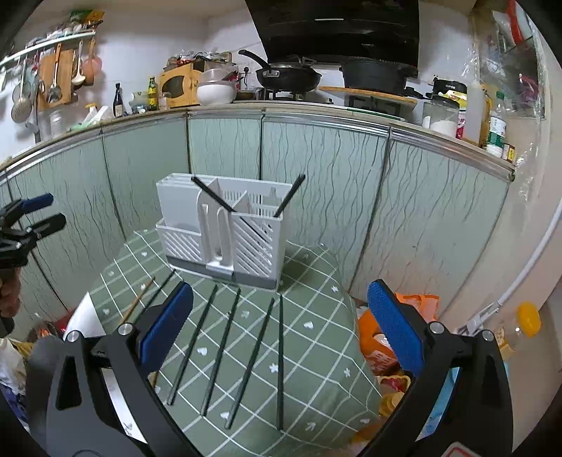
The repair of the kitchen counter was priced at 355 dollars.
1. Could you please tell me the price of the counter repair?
The counter repair was priced at 355 dollars.
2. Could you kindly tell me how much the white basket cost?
I'm sorry, but the photo can't tell me what the basket cost.
3. how far is it the green grid-patterned tablecloth at (x=308, y=316) to the surface at (x=332, y=188)
In centimetres, please. Round it. Tell me briefly.
About 48 cm, straight-line.
4. Please tell me the depth of the green grid-patterned tablecloth at (x=308, y=316) as seen from the camera. In centimetres, please. Round it. Tell me briefly.
Approximately 35 cm.
5. Estimate the real-world distance between the surface at (x=253, y=231) and the surface at (x=243, y=194). In centimetres, please. Round it. Tell me briefly.
Roughly 8 cm.
6. At what distance from the camera does the surface at (x=236, y=99) appear (centimetres)? Round it. Answer in a sentence.
The camera is 92 cm from the surface at (x=236, y=99).
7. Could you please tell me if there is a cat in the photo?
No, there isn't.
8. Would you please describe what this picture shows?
A robot's black gripper reaches over a green patterned cloth holding a white slatted basket and a row of chopsticks, with a kitchen counter with pans and bottles behind.
